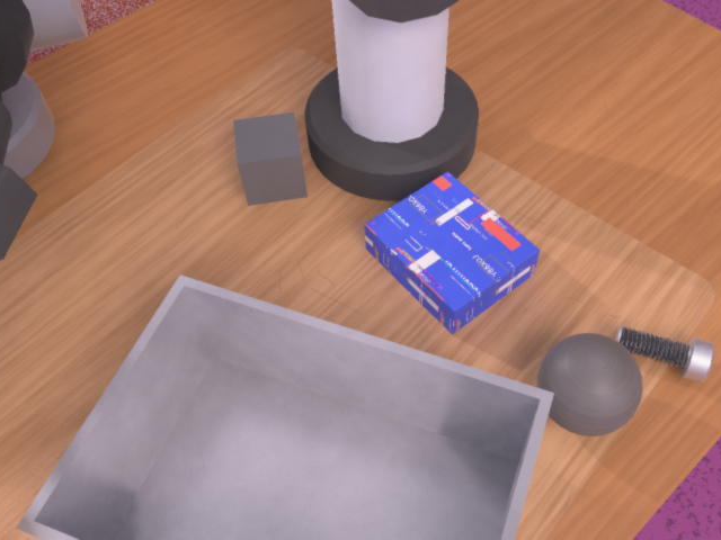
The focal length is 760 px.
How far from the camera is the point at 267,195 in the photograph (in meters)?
0.532

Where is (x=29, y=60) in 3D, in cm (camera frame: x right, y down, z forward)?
(-31.7, -20.2, 74.0)

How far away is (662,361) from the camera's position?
1.456 feet

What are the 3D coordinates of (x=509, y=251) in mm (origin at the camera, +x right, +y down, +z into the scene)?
(93, -12, 469)

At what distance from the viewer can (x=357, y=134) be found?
1.723ft

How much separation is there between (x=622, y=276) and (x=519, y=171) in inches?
4.34

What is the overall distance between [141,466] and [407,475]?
0.144 m

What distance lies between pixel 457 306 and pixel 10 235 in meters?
0.241

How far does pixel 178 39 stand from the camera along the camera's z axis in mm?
649

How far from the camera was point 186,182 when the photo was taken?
553 millimetres

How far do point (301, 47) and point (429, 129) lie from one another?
0.569 ft

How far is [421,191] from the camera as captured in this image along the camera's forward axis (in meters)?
0.501

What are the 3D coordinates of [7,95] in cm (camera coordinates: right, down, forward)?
(-25.8, -12.8, 56.4)

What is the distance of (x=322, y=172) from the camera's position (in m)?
0.544

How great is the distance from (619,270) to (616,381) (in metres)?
0.125

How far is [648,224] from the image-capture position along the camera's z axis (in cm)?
51.3

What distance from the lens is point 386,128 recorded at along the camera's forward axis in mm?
510

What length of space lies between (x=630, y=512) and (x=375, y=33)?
0.307 meters
